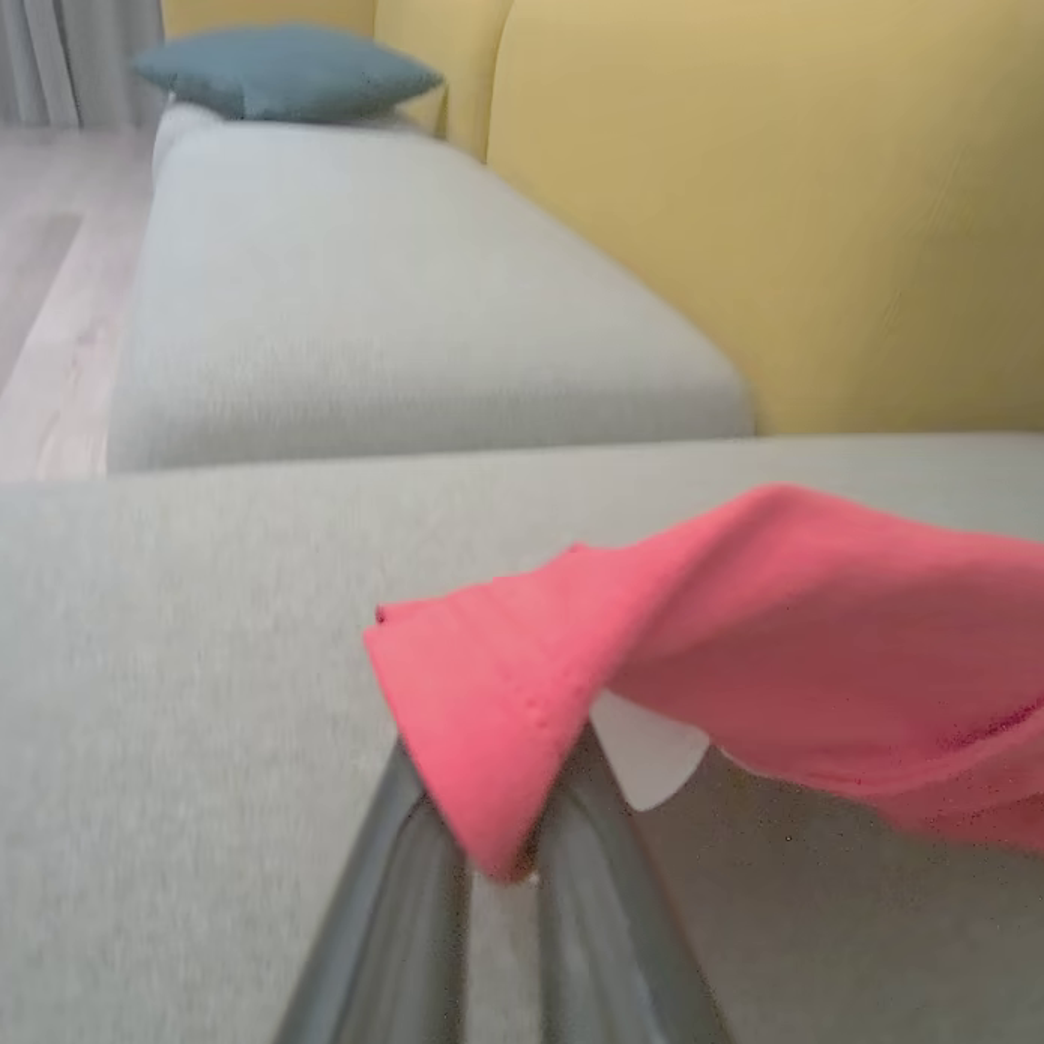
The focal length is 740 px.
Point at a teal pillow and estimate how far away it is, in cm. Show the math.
Position in the image: (302, 72)
Edge pixels: (138, 73), (436, 73)
Size in the image = 436 - 138 = 298 px
True size ~ 61.5 cm
Depth = focal length * true size / size in the image = 740 * 61.5 / 298 = 152.7 cm
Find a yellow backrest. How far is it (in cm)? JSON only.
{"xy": [884, 175], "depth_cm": 58.4}
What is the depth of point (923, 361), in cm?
63.4
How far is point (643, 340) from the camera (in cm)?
68.2
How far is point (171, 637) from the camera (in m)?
0.29
